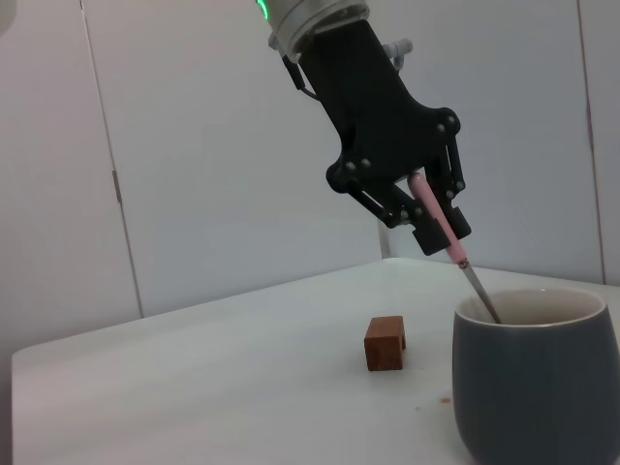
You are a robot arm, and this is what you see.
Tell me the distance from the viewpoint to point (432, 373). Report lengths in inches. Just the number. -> 18.8
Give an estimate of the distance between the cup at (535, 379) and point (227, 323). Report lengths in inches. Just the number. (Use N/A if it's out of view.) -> 19.1
